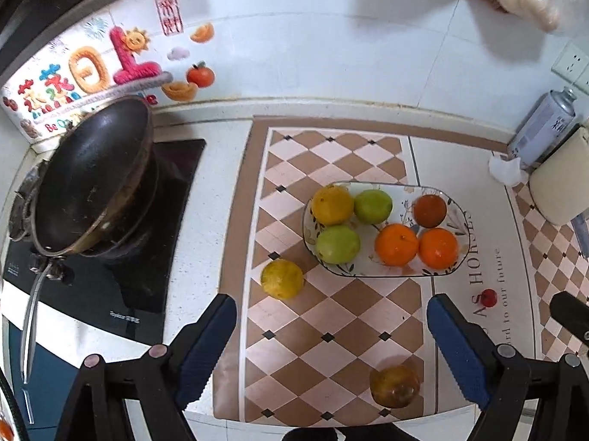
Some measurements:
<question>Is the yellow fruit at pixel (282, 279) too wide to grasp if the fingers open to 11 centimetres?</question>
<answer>No.</answer>
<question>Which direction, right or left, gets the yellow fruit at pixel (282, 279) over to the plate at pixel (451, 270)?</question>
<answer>right</answer>
